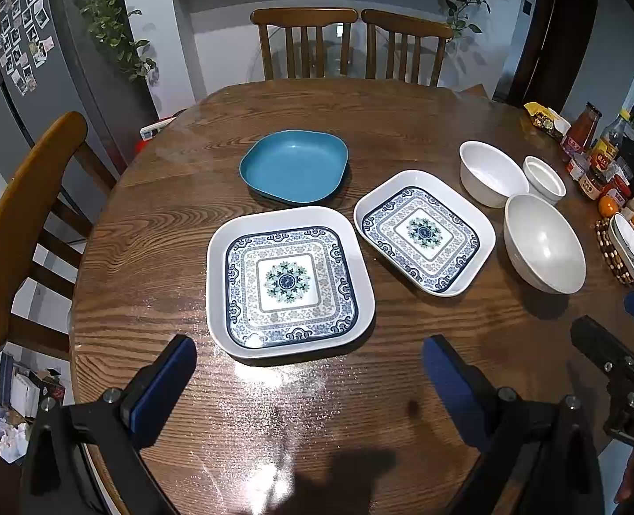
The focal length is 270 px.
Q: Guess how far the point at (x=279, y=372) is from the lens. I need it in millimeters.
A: 206
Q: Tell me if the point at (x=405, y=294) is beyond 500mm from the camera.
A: no
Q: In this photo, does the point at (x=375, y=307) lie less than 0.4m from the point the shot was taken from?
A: yes
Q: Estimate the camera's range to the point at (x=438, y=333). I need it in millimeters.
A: 224
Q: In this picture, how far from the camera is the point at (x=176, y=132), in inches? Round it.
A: 16
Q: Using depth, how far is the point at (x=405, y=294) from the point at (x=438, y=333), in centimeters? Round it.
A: 5
